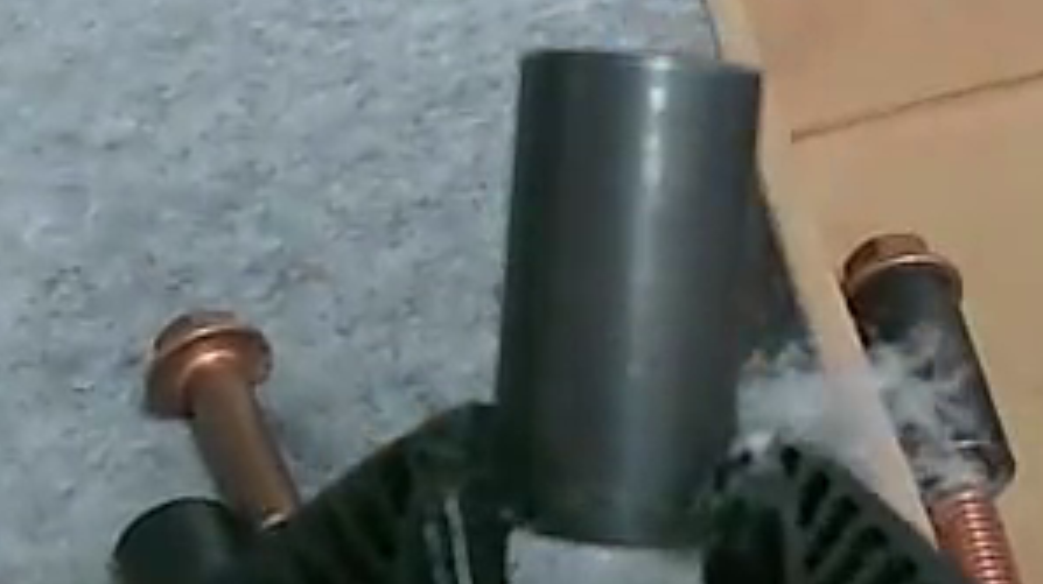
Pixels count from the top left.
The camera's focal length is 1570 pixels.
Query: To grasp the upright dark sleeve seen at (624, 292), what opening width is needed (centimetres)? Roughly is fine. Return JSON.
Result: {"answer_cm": 2}
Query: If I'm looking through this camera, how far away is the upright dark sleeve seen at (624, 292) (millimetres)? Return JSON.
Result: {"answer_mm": 123}
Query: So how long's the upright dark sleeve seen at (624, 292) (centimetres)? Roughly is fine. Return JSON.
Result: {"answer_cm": 4}
